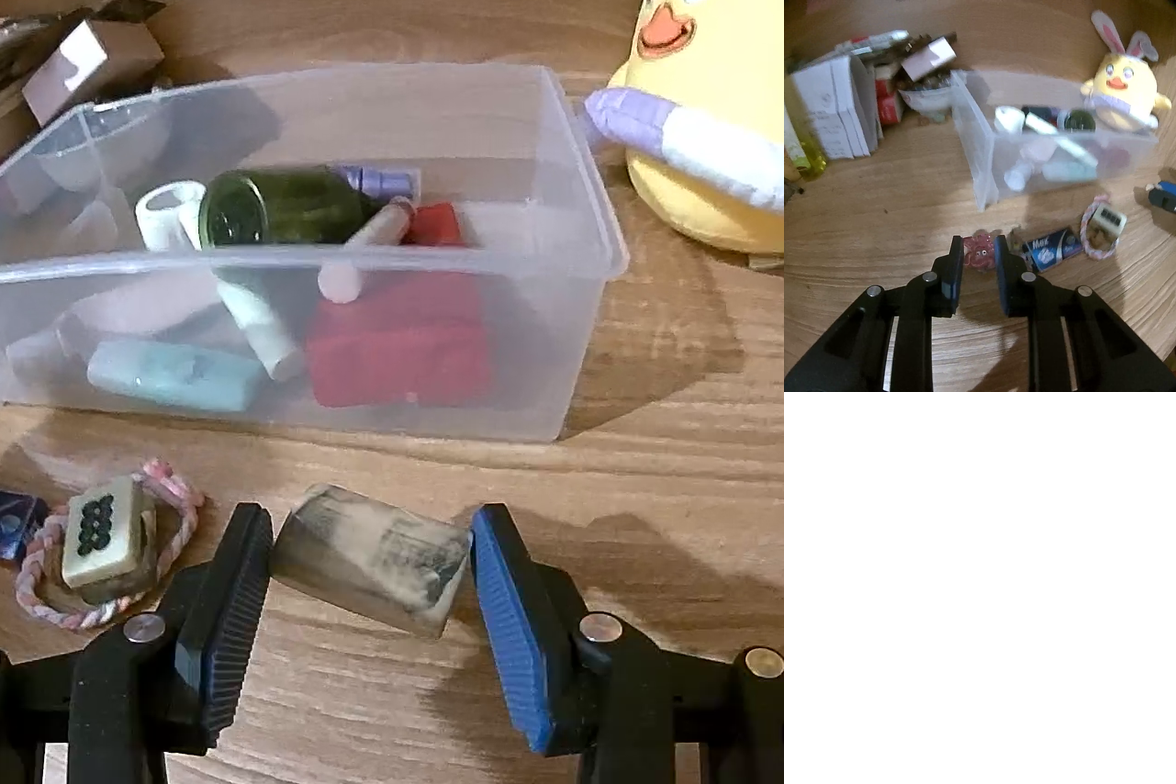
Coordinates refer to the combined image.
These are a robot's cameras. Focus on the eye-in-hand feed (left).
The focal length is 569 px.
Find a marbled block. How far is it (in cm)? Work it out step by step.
Pixel: (372, 561)
Edges: (283, 524), (460, 587)
Apparent size = √((460 - 283)² + (587 - 524)²) = 188 px
Physical size ≈ 3.9 cm
Distance from the camera = focal length × physical size / apparent size = 569 × 3.9 / 188 = 11.8 cm
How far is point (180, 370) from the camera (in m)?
0.179
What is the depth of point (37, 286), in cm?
15.6
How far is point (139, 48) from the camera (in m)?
0.308
